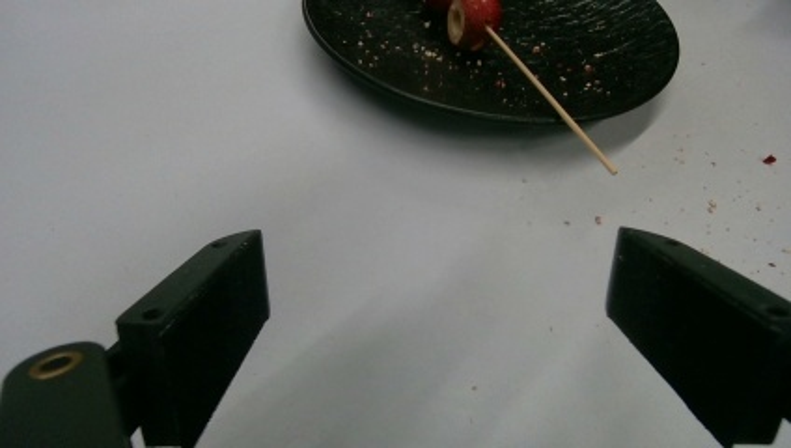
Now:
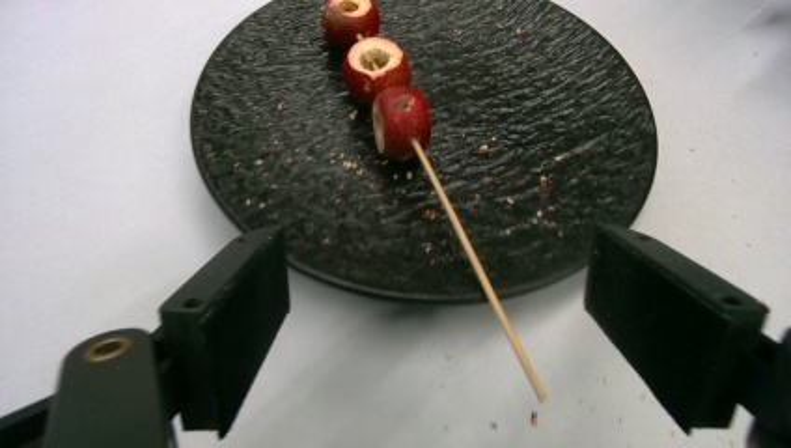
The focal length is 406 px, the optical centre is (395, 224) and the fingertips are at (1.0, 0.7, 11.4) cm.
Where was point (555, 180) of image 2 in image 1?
[596, 68]
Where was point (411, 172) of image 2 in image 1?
[480, 60]
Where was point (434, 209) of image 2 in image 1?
[503, 81]
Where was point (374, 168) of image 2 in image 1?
[449, 58]
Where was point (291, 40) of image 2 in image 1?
out of view
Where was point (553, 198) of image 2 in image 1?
[597, 77]
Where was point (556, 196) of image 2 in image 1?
[600, 76]
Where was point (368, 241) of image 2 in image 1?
[455, 94]
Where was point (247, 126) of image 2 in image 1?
[345, 21]
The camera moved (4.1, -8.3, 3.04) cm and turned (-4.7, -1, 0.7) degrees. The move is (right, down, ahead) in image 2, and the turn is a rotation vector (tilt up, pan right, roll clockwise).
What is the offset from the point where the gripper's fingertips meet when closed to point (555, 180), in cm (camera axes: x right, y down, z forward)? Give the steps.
Same point in image 1: (596, 68)
Lens distortion: small
Without the rotation = (596, 68) rotated by (4.7, 1, -0.7) degrees = (610, 24)
Shift in y = 24 − 180 = -156 px
Pixels from centre = 24 − 224 = -200 px
Depth = (focal length × move down − pixels from centre × move ahead) / shift = (406 × (-8.3) − (-200) × 3.04) / (-156) = (-3369.8 − (-608)) / (-156) = -2761.8 / (-156) = 17.7 cm
Right of the camera = (x − centre x) × depth / focal length = (555 − 395) × 17.7 / 406 = 7.0 cm
Down from the camera = (y − centre y) × depth / focal length = (180 − 224) × 17.7 / 406 = -1.9 cm
Offset = (right, down, depth) − fingertips = (7.0, -1.9, 17.7) − (1.0, 0.7, 11.4) = (6.0, -2.6, 6.3) cm
Between the fingers? no
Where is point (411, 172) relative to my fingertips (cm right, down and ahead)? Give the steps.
Same point in image 1: (480, 60)
Lens distortion: small
Without the rotation = (480, 60) rotated by (4.7, 1, -0.7) degrees = (489, 18)
Shift in y = 18 − 172 = -154 px
Pixels from centre = 18 − 224 = -206 px
Depth = (focal length × move down − pixels from centre × move ahead) / shift = (406 × (-8.3) − (-206) × 3.04) / (-154) = (-3369.8 − (-626.24)) / (-154) = -2743.56 / (-154) = 17.8 cm
Right of the camera = (x − centre x) × depth / focal length = (411 − 395) × 17.8 / 406 = 0.7 cm
Down from the camera = (y − centre y) × depth / focal length = (172 − 224) × 17.8 / 406 = -2.3 cm
Offset = (right, down, depth) − fingertips = (0.7, -2.3, 17.8) − (1.0, 0.7, 11.4) = (-0.3, -3.0, 6.4) cm
Between the fingers? no
